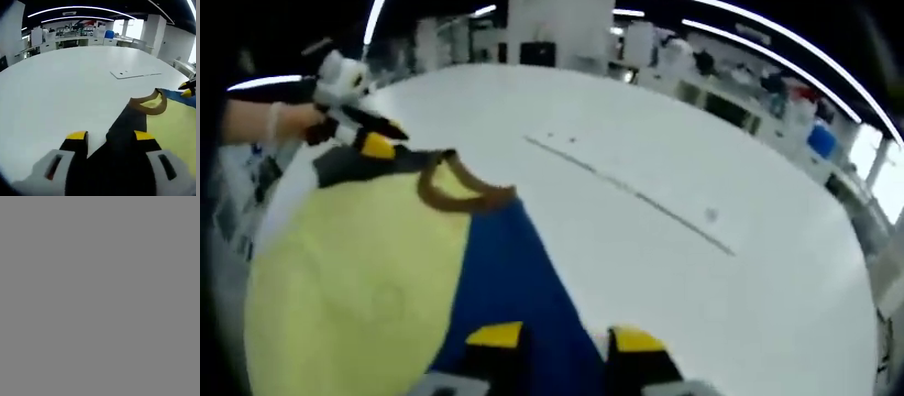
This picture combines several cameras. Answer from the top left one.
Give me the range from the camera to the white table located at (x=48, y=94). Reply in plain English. It's about 8.1 inches away.
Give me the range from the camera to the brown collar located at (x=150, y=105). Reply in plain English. It's about 7.1 inches away.
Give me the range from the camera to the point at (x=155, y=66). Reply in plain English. It's about 17.2 inches away.
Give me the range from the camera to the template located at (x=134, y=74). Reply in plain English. It's about 12.0 inches away.
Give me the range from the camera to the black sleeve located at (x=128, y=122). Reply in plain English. It's about 5.9 inches away.
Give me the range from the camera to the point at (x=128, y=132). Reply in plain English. It's about 5.3 inches away.
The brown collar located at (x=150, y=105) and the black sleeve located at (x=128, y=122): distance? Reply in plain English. ~3.2 inches
